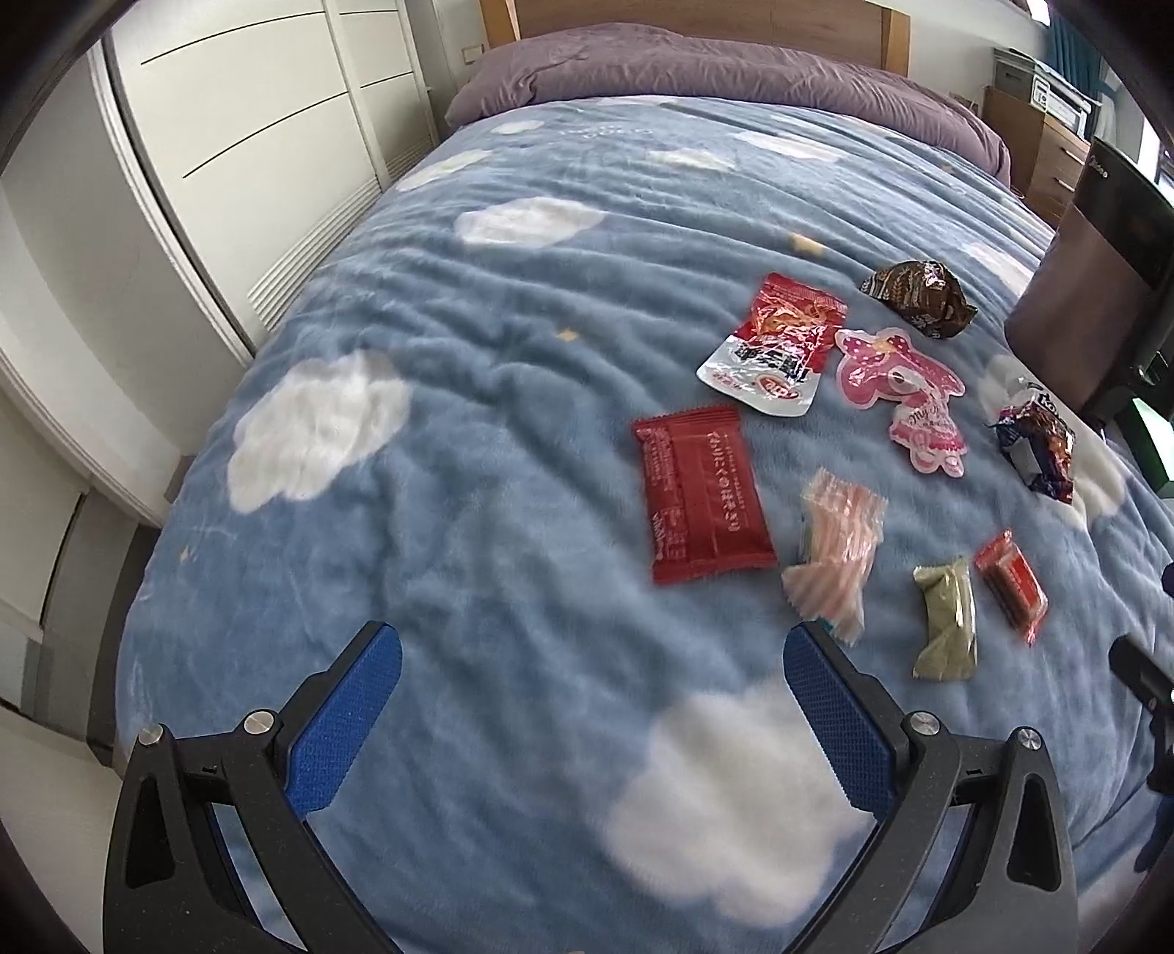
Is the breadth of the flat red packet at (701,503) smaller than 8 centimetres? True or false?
true
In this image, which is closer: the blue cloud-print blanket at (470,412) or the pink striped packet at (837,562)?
the pink striped packet
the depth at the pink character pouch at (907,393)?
roughly 20.9 centimetres
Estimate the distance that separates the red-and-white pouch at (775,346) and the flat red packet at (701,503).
roughly 12.1 centimetres
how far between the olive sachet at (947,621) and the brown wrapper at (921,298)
roughly 20.8 centimetres
